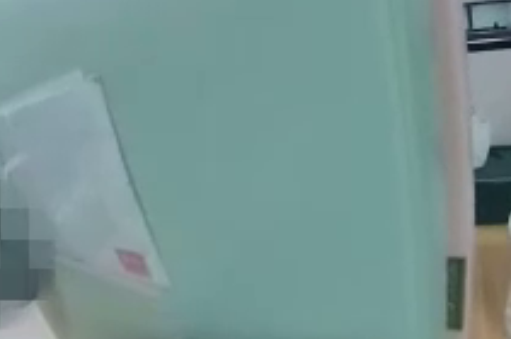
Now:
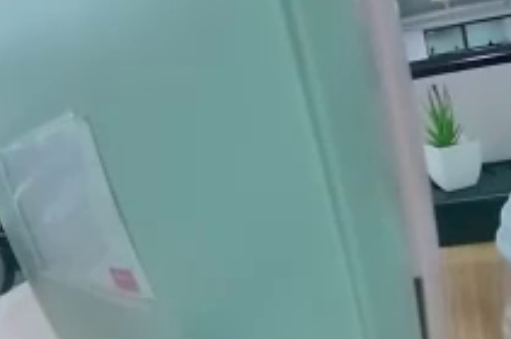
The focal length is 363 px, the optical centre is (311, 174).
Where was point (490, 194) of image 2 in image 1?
[499, 178]
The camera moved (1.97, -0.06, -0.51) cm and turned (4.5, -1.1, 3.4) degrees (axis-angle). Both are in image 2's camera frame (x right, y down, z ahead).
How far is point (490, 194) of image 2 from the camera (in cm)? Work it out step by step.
Same point in image 1: (499, 178)
Lens distortion: too large to triangulate
Estimated depth ≈ 46.3 cm
